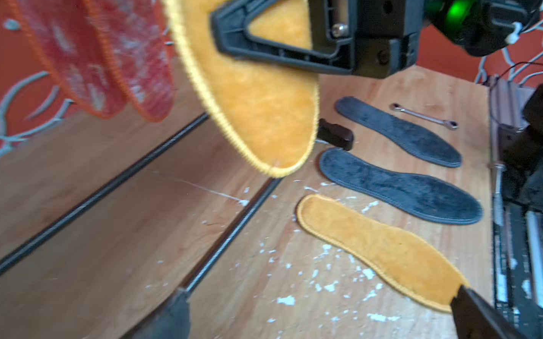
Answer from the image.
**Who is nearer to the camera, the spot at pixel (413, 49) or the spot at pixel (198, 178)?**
spot at pixel (413, 49)

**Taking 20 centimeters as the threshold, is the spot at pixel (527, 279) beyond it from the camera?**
yes

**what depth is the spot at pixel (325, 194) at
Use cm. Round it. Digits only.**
39

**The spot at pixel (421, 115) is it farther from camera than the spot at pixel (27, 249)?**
yes

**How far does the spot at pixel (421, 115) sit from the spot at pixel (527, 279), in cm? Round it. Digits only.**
32

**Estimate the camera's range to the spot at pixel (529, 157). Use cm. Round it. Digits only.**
36

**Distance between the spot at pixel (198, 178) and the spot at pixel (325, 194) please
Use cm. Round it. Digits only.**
20

